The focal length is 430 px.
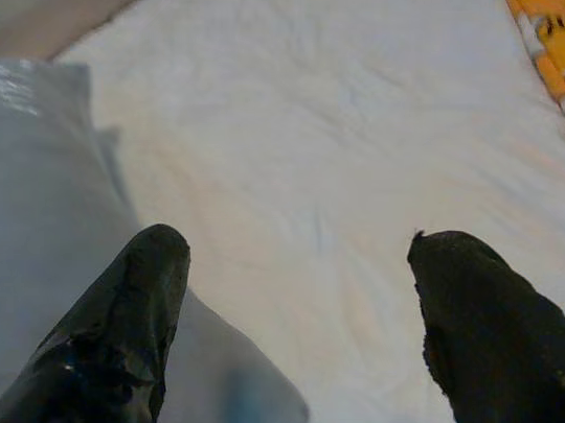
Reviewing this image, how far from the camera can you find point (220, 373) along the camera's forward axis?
174mm

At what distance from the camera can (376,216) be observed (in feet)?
1.27

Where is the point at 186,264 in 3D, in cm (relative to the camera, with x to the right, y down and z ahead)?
(-2.3, 1.3, 10.2)

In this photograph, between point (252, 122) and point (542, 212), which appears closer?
point (542, 212)

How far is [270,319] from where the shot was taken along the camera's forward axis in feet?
1.04

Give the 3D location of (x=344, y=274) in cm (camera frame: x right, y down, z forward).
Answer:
(4.9, 5.0, 34.4)

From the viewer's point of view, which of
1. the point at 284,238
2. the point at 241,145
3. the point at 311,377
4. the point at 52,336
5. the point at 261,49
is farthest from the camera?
the point at 261,49

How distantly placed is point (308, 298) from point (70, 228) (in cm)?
18.6

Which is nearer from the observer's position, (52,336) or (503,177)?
(52,336)

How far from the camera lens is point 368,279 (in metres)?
0.34

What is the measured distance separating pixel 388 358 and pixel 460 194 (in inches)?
7.29

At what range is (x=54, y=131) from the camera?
0.897 ft

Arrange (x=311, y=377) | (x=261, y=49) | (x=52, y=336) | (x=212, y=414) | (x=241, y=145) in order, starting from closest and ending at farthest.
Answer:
1. (x=52, y=336)
2. (x=212, y=414)
3. (x=311, y=377)
4. (x=241, y=145)
5. (x=261, y=49)

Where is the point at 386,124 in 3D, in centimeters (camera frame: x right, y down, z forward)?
(11.7, -9.8, 49.5)

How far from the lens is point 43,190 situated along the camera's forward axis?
0.22 meters

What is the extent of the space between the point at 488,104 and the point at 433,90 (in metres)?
0.07

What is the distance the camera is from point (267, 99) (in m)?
0.55

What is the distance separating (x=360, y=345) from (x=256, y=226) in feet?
0.47

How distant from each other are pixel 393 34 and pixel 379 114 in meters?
0.23

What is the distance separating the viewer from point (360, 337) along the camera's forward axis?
0.30 metres

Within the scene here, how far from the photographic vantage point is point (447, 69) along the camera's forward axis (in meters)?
0.58

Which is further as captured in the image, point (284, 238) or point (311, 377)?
point (284, 238)

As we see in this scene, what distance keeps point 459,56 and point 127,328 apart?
639 mm
